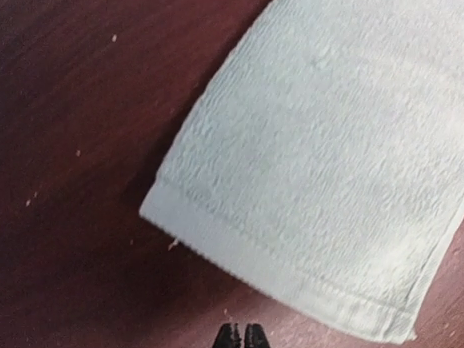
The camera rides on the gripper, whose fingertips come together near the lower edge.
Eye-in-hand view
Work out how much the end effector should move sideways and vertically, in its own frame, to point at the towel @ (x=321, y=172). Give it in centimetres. Right: 3.3 centimeters / up: 2.8 centimeters.
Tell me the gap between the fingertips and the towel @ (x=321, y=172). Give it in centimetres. 7.4 centimeters.
